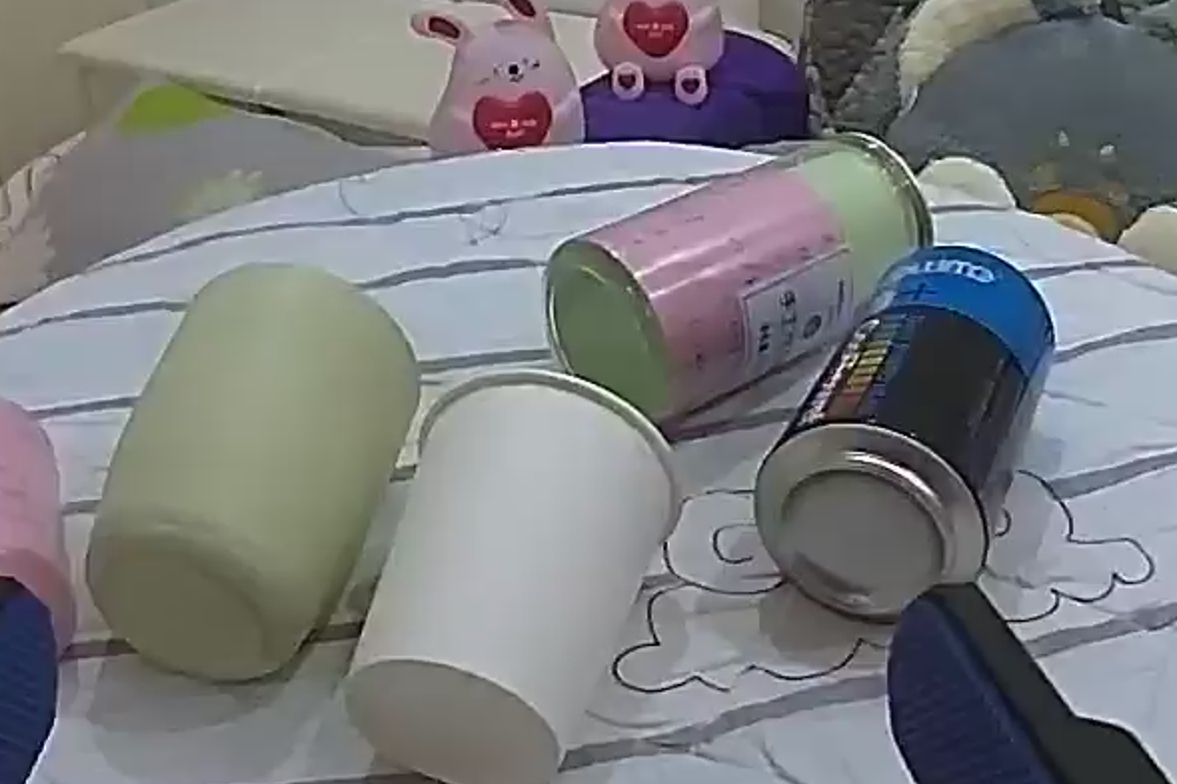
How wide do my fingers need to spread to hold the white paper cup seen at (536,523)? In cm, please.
5.8 cm
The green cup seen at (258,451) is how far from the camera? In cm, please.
30.7 cm
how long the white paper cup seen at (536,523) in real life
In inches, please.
4.1 in
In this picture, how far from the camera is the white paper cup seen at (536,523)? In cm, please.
28.0 cm
